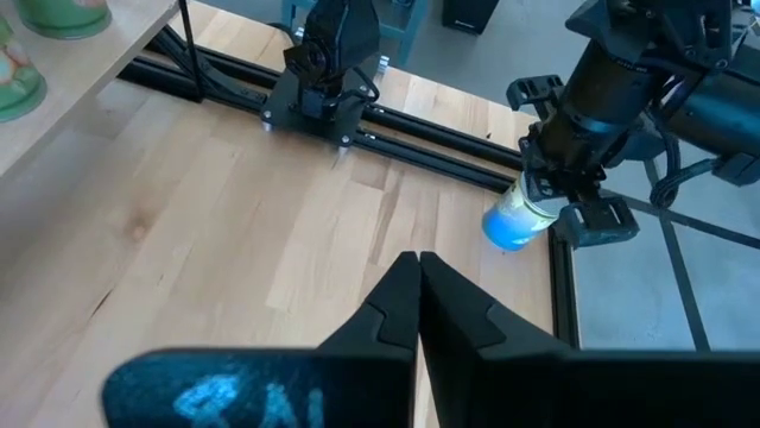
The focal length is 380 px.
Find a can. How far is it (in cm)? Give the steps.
Pixel: (518, 218)
Edges: (501, 195), (541, 231)
Apparent size = sqrt((541 - 501)^2 + (231 - 195)^2) = 54 px
Real size: about 6.3 cm
Depth = focal length * real size / apparent size = 380 * 6.3 / 54 = 44.3 cm
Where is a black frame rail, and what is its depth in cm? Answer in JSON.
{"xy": [209, 76], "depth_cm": 49.1}
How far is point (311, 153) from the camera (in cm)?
51.5
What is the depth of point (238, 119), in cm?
51.6
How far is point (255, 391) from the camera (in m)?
0.033
